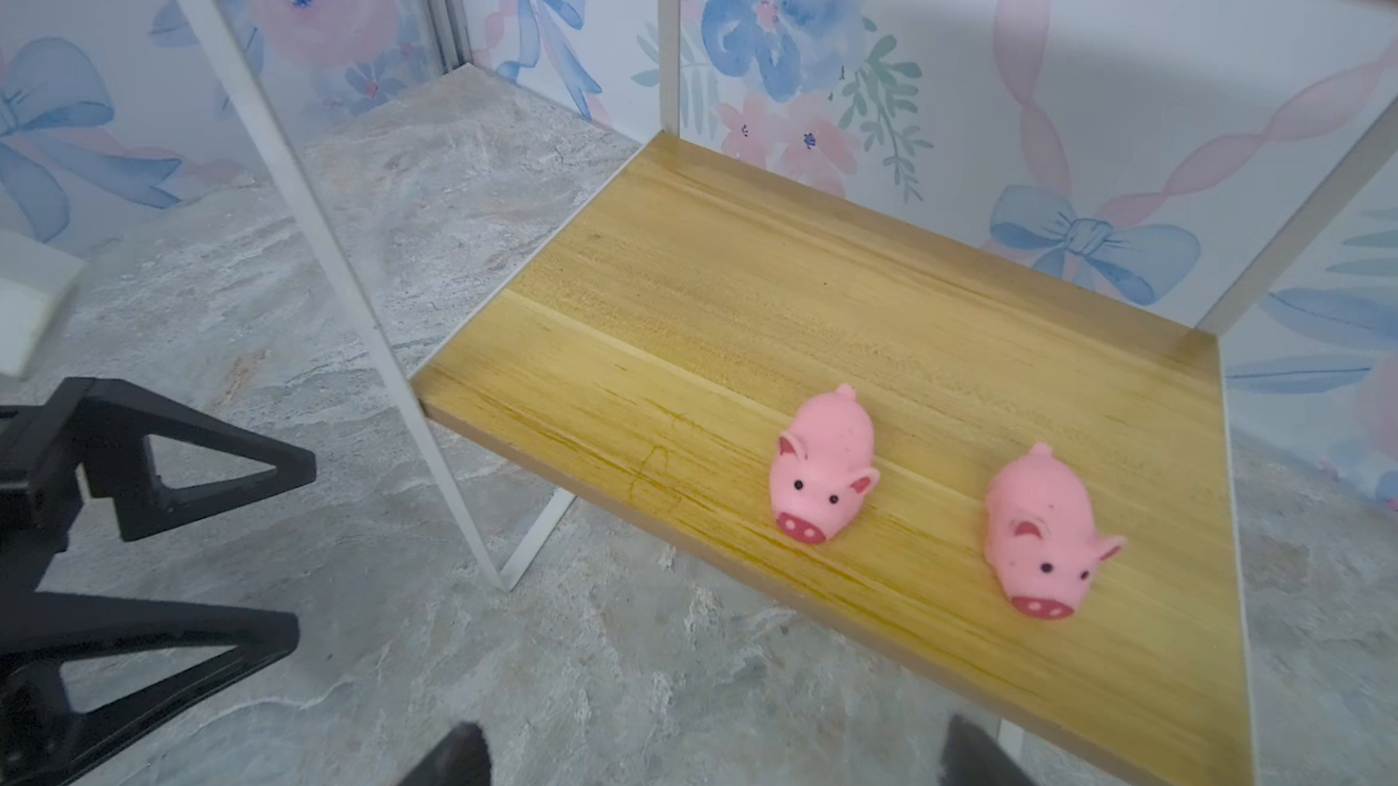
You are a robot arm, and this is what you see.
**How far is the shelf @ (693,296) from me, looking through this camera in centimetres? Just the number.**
26.0

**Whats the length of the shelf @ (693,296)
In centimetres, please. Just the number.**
29.1

